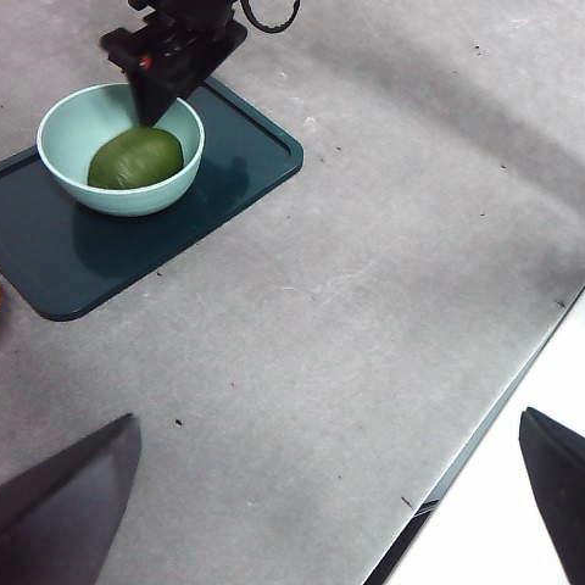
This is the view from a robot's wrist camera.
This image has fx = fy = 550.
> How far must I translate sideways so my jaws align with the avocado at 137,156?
left 15.0 centimeters
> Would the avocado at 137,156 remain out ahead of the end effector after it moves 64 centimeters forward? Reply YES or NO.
NO
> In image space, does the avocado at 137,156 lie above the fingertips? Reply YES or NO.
YES
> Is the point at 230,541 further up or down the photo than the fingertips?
down
